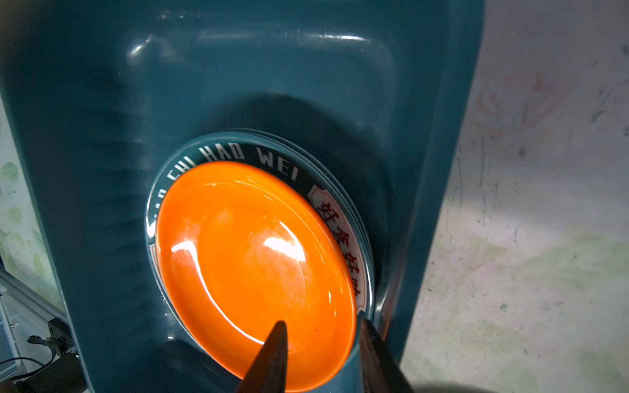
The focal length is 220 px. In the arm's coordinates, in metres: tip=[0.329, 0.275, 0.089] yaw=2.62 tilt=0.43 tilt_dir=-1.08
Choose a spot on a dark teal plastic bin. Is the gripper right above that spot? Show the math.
Dark teal plastic bin: at (125, 78)
Going straight down, the gripper lands at: (336, 293)
Offset right in the picture: about -0.179 m
Offset up in the picture: about 0.120 m
Picture right, in the arm's axes = (cos(yaw), sin(yaw)) = (cos(2.62), sin(2.62)) = (-0.867, 0.498)
Picture up, in the arm's axes = (-sin(yaw), cos(yaw)) = (-0.498, -0.867)
Move = offset right * picture right + offset up * picture up = -0.179 * (-0.867, 0.498) + 0.120 * (-0.498, -0.867) = (0.095, -0.193) m
Target = tip + move = (0.329, 0.275) + (0.095, -0.193) = (0.424, 0.082) m
Length of the move = sqrt(0.095^2 + (-0.193)^2) = 0.215 m
Lined up (within 0.02 m)? 0.215 >= 0.02, so no
